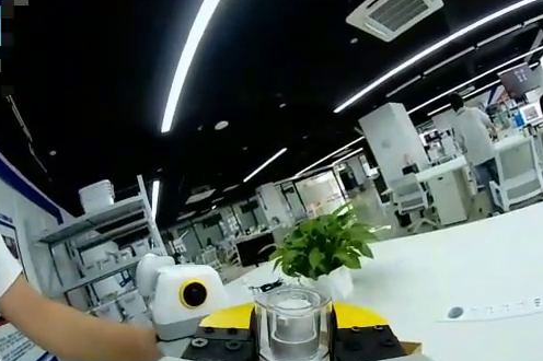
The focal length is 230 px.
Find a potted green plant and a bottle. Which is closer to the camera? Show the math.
Potted green plant: at (325, 246), depth ≈ 74.0 cm
Bottle: at (292, 345), depth ≈ 8.2 cm
Comparison: 8.2 < 74.0
Answer: bottle
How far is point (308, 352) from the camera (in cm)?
8.2
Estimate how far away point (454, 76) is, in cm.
416.8
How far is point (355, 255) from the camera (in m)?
0.746
